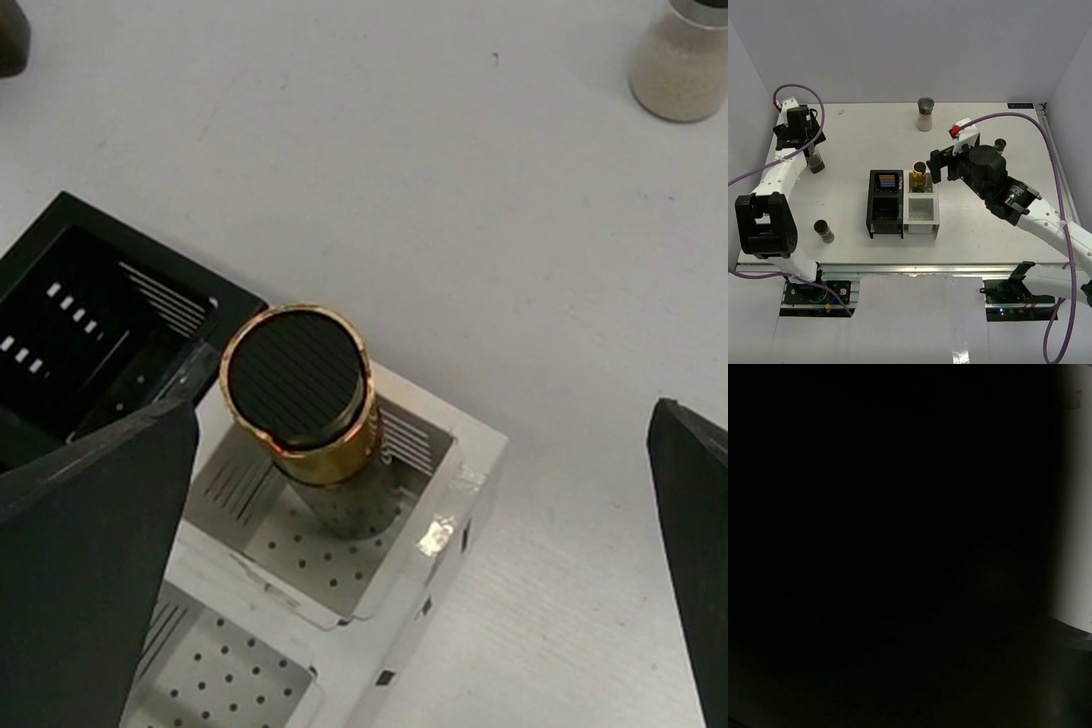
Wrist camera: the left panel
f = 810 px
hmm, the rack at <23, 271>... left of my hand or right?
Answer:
That's left.
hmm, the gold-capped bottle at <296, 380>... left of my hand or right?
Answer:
That's left.
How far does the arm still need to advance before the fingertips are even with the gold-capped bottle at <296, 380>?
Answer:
Around 5.6 centimetres forward.
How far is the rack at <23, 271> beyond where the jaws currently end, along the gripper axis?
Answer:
I'd say 14.2 centimetres.
